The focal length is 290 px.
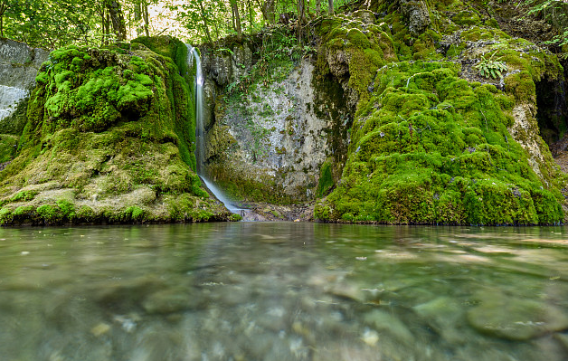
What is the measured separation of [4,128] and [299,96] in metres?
8.93

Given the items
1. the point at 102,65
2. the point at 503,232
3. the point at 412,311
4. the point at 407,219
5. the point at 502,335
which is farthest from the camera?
the point at 102,65

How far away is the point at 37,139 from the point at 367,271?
8803 mm

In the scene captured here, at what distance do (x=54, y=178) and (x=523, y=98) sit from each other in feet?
35.1

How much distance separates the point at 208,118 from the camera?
11110 millimetres

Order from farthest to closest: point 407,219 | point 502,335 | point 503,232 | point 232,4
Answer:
point 232,4
point 407,219
point 503,232
point 502,335

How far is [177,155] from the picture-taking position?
7.34 meters

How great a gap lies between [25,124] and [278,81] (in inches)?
311

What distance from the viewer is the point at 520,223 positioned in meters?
5.20

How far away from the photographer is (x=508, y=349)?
0.88m

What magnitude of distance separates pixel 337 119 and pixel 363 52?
2155 millimetres

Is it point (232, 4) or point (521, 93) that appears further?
point (232, 4)

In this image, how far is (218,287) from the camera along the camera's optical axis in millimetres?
1458

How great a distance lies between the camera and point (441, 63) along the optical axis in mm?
7724

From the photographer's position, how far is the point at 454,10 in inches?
384

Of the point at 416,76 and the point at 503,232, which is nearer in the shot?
the point at 503,232

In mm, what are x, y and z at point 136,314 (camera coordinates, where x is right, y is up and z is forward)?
(-546, -488, 1114)

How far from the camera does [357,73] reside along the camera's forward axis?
836 centimetres

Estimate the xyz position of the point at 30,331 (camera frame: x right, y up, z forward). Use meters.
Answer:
(-0.80, -0.47, 0.96)

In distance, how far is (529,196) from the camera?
542 cm

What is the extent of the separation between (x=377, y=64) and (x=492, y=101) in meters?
3.08

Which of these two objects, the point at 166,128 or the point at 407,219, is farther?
the point at 166,128

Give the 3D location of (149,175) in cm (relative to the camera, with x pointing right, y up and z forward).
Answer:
(-299, 12, 650)
